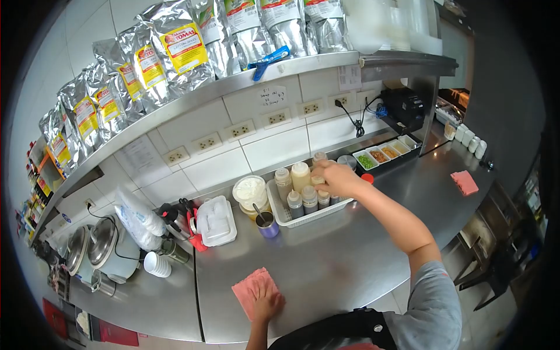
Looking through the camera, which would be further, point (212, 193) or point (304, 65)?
point (212, 193)

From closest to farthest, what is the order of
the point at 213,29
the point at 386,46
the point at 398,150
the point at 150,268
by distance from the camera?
the point at 213,29 → the point at 386,46 → the point at 150,268 → the point at 398,150

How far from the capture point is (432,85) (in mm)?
567

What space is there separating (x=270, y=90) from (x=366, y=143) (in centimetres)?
60.8

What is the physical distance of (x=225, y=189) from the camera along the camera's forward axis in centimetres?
87.7

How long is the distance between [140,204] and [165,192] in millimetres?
151

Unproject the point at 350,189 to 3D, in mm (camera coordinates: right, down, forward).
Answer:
(162, 37, 382)

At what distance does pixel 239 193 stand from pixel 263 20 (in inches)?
25.37

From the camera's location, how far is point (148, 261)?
23.23 inches

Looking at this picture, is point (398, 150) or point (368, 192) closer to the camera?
point (368, 192)

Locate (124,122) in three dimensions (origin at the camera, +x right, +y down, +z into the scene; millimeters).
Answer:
(-390, -127, 314)

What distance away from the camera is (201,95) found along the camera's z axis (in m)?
0.308

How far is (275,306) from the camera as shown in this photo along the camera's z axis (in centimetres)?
47.5

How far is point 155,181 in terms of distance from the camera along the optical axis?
2.388 feet

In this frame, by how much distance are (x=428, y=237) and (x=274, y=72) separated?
1.558ft

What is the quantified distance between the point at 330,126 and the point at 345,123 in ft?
0.274

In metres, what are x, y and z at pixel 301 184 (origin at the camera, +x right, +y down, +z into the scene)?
(0.089, 0.045, 0.699)

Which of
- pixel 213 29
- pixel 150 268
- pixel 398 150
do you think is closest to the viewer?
pixel 213 29

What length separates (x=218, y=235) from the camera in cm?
69.0

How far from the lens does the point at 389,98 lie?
2.288ft

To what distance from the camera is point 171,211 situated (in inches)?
28.74

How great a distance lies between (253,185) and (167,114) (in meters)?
0.516
